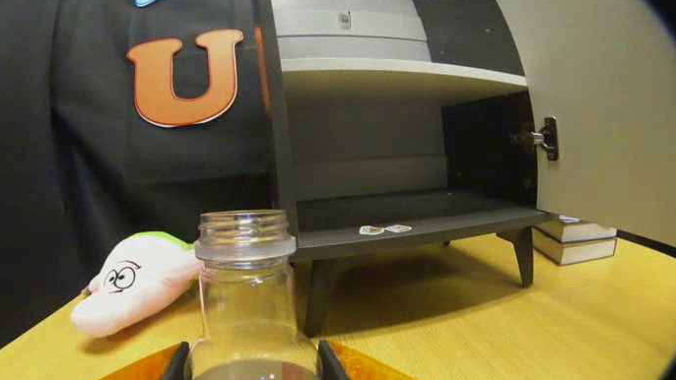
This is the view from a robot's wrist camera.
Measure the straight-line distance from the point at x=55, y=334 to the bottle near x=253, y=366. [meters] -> 0.381 meters.
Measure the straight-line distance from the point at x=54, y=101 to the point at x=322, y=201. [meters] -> 0.741 meters.
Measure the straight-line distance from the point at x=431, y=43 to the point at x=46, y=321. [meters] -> 0.879 meters.
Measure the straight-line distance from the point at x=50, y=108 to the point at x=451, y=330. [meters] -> 0.975 meters.
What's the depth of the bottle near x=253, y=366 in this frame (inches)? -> 3.6 inches.
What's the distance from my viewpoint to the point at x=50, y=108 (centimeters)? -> 52.8 centimeters.
